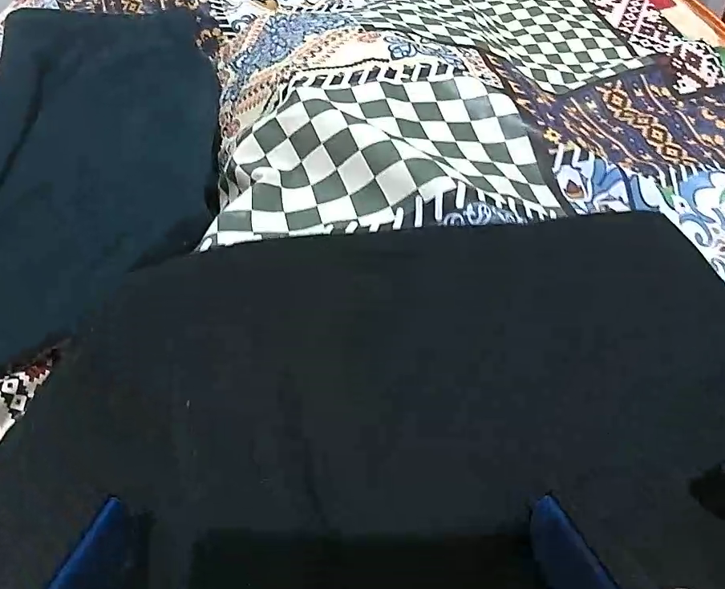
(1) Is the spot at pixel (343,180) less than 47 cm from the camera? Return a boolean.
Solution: True
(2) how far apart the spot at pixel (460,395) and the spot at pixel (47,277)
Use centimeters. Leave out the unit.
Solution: 24.3
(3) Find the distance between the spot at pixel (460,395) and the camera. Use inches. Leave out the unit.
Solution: 5.3
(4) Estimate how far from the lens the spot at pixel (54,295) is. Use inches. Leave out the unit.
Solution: 9.5
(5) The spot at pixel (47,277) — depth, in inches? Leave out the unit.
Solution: 9.7
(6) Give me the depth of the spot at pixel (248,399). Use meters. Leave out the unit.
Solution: 0.131
